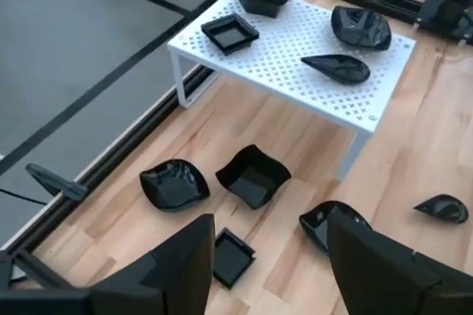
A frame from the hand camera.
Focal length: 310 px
Prompt: What is the distance between the camera and the plates at 250,177?
[A] 15.3 cm [B] 27.0 cm [C] 8.7 cm [D] 47.5 cm
Response: [D]

Prompt: I'd like to know the width of the plates at 250,177.
[A] 8.3 cm [B] 17.2 cm
Response: [A]

